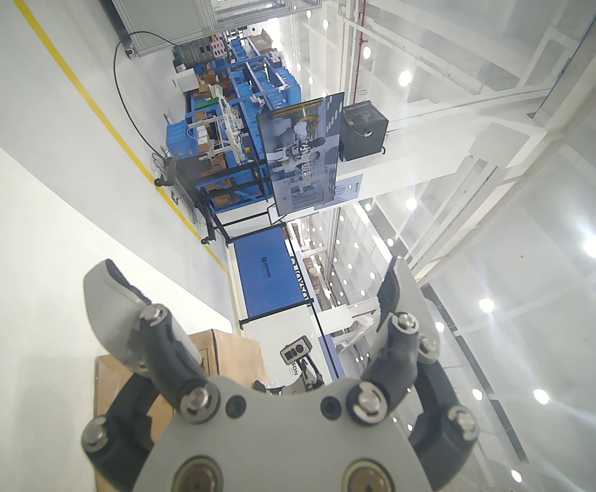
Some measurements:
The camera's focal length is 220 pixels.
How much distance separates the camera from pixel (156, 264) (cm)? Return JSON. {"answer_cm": 163.4}
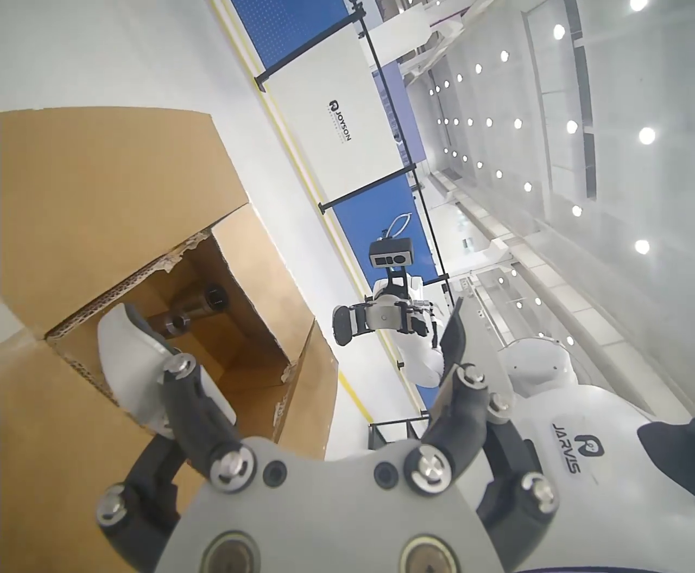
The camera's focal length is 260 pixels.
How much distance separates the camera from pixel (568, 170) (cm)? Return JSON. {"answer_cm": 454.0}
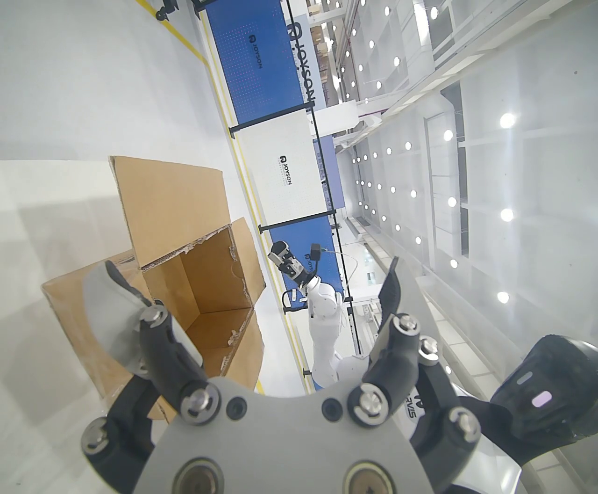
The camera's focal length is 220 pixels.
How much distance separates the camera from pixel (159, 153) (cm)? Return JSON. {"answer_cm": 148.6}
